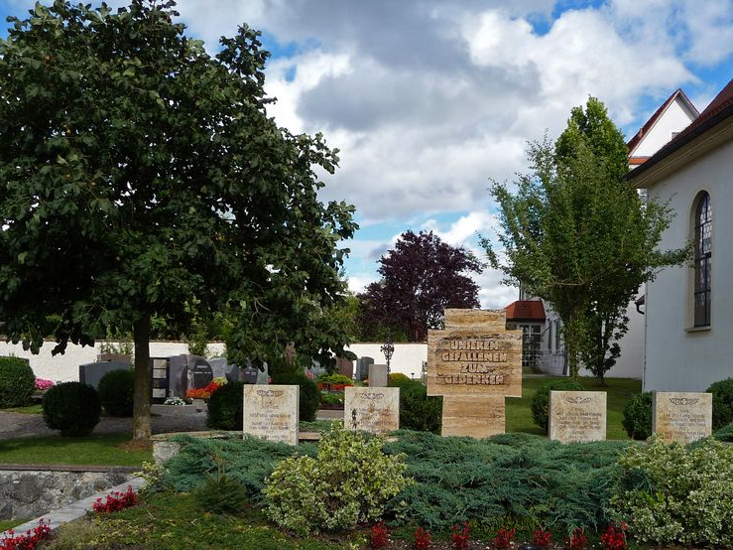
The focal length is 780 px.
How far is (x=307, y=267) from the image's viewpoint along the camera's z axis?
12185mm

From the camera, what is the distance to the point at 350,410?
11632mm

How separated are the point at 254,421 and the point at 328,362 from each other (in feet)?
5.90

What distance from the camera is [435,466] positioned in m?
8.07

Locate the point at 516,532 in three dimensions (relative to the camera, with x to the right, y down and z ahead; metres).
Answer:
(1.27, 2.19, 6.61)

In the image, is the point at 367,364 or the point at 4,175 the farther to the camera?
the point at 367,364

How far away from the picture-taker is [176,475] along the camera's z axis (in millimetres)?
8119

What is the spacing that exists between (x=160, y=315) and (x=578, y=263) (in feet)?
38.9

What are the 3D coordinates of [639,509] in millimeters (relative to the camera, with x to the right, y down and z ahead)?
(2242, 1928, 6367)

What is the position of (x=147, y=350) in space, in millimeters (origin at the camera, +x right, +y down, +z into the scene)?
(-3617, 1253, 12949)

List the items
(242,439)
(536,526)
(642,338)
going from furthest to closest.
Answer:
(642,338)
(242,439)
(536,526)

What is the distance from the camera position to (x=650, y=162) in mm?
23134

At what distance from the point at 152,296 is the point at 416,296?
3250cm

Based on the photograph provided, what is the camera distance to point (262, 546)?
19.7 ft

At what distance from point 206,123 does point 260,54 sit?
149cm

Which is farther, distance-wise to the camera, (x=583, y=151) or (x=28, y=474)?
(x=583, y=151)

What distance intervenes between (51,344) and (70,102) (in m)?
21.6

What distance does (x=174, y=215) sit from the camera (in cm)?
1168

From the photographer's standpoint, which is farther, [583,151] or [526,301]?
[526,301]

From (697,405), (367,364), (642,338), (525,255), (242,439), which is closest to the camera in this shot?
(242,439)

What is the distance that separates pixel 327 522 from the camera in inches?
255

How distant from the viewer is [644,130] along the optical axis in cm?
3929

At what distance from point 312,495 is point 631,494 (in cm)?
268
